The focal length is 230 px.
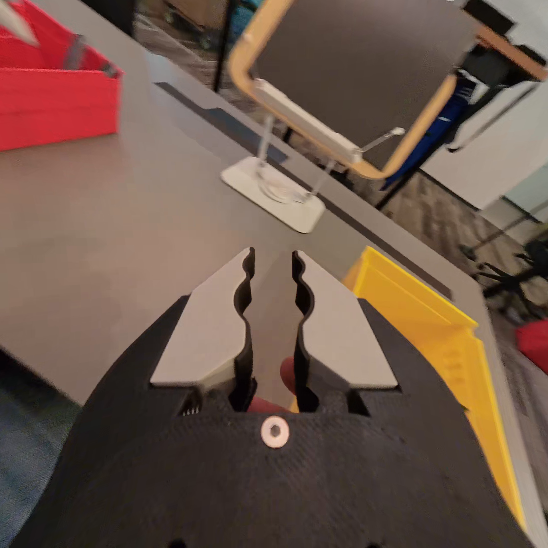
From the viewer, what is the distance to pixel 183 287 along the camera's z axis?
1.036 feet

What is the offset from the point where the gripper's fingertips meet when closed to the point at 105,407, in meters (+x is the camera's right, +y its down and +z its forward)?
(-0.042, 0.048, -0.095)

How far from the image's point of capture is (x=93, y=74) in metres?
0.34

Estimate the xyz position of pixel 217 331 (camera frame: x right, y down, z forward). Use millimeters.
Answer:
(-19, 20, 78)

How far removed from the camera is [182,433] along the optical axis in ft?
0.16

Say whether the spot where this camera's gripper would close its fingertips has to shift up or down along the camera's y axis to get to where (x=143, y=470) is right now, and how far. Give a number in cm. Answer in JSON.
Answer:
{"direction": "down", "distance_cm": 5.2}

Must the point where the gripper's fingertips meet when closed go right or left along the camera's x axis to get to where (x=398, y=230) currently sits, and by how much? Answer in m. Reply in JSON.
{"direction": "right", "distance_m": 0.377}

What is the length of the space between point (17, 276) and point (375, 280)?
47.3cm

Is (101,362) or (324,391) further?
(101,362)

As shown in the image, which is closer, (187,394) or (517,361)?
(187,394)

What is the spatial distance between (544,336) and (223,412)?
2.90 m

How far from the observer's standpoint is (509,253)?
3460 millimetres

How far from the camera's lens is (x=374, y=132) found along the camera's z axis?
0.39 m

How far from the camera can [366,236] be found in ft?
1.96

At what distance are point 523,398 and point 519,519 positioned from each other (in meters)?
2.19

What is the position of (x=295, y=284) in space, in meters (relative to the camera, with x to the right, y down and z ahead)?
(0.038, 0.019, 0.402)

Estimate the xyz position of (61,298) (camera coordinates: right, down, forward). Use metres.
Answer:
(-0.232, 0.026, 0.251)

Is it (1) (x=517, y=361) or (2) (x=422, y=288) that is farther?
(1) (x=517, y=361)

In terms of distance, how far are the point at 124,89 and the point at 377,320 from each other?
739 millimetres

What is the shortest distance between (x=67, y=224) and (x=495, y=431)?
1.880 ft

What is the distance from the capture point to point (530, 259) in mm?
2242

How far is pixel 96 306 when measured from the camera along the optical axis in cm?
26.0

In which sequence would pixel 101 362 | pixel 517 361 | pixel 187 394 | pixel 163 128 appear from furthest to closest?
pixel 517 361
pixel 163 128
pixel 101 362
pixel 187 394

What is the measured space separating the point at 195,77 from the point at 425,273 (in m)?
3.04

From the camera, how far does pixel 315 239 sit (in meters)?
0.50

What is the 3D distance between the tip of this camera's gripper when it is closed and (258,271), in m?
0.23

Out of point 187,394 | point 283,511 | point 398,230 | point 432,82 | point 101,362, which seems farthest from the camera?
point 398,230
